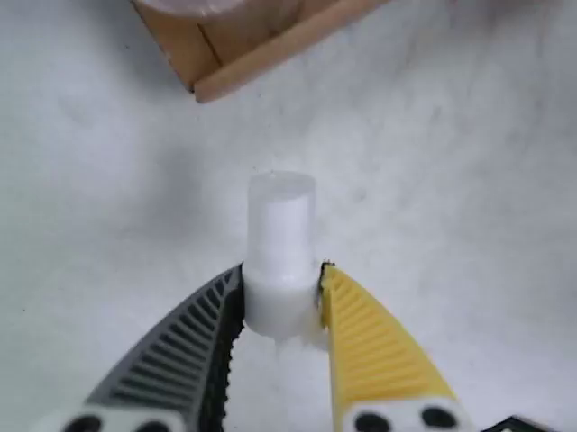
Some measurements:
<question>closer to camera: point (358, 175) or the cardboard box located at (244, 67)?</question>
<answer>the cardboard box located at (244, 67)</answer>
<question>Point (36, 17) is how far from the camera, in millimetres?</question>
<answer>159 millimetres</answer>
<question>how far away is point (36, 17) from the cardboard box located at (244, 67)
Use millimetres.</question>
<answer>106 millimetres</answer>
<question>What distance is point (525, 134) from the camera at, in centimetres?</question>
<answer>16.2 centimetres</answer>
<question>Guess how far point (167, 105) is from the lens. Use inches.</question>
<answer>6.6 inches</answer>
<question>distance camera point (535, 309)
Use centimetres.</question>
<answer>19.0 centimetres</answer>
